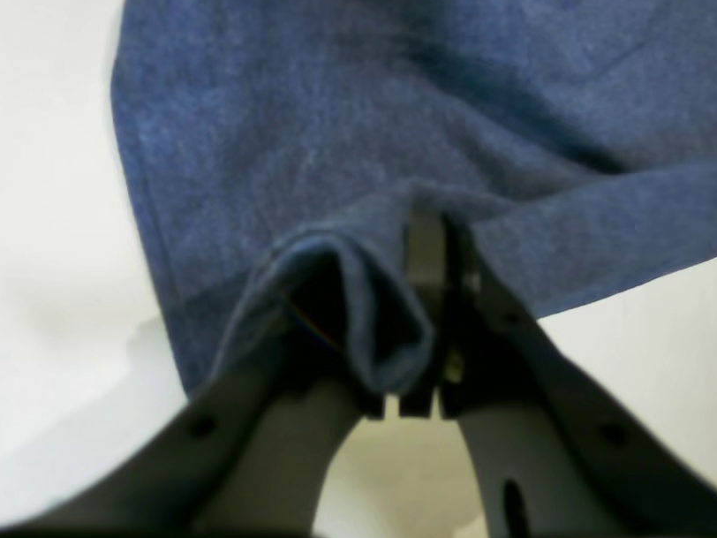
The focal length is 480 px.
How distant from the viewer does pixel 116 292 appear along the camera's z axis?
149 millimetres

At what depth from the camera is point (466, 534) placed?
0.186 metres

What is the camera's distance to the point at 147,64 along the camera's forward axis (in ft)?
0.484

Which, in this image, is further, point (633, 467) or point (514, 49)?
point (514, 49)

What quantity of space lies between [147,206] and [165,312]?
0.032 m

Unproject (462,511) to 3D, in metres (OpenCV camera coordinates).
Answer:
(0.041, 0.096, 0.185)

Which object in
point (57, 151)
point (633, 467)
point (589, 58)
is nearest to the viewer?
point (633, 467)

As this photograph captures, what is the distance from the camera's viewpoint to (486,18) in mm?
176

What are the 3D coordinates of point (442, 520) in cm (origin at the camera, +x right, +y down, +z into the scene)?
(3.3, 9.7, 18.2)

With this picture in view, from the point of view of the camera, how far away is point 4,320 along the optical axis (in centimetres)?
14.1

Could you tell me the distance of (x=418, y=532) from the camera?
0.589 feet

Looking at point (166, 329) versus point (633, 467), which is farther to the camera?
point (166, 329)

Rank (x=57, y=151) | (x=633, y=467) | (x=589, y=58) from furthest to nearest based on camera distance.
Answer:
(x=589, y=58), (x=57, y=151), (x=633, y=467)

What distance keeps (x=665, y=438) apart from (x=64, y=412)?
25.2 cm

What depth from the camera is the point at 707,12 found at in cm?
22.4

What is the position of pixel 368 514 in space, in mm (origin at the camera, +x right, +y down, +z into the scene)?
(4, 88, 173)

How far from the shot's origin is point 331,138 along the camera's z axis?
16.8 centimetres

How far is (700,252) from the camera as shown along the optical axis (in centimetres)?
21.8

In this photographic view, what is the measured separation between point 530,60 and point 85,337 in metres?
0.182

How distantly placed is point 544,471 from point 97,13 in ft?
0.537

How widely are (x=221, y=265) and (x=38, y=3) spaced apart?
0.086 metres

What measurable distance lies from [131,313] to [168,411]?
1.25 inches

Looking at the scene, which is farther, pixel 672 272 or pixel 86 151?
pixel 672 272
